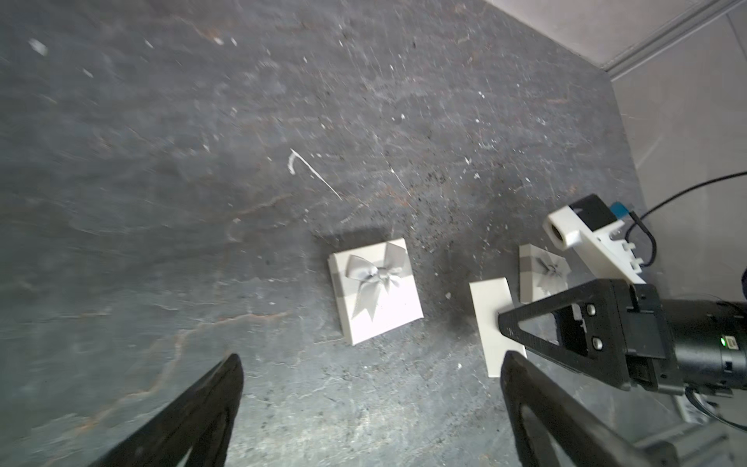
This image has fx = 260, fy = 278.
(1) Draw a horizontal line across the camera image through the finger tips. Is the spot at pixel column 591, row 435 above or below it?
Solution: below
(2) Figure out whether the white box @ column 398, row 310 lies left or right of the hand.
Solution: right
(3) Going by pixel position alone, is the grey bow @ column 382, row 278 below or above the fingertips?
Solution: above
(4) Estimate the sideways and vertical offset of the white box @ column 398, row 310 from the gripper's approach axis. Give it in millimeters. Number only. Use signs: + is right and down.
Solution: (24, 88)
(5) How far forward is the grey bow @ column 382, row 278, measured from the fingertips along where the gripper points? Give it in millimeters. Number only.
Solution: 130
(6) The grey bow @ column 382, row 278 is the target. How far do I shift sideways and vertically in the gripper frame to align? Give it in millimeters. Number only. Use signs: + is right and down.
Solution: (9, 62)
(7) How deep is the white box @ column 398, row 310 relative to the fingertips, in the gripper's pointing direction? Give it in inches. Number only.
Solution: 4.7
